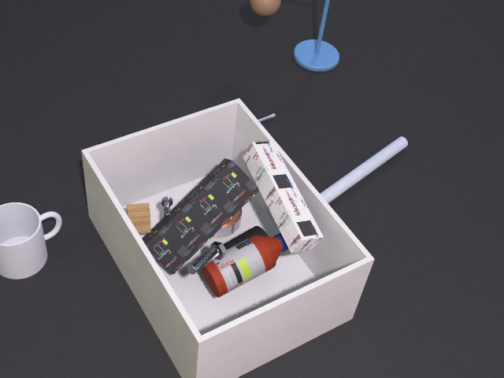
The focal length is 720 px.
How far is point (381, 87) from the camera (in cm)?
162.3
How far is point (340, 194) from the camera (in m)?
1.381
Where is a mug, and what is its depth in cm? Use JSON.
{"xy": [18, 230], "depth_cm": 124.1}
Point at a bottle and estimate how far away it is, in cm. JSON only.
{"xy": [243, 263], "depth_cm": 112.6}
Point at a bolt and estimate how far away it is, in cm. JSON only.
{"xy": [207, 258], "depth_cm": 109.5}
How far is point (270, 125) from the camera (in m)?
1.507
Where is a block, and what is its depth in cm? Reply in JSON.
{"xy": [139, 216], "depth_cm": 119.0}
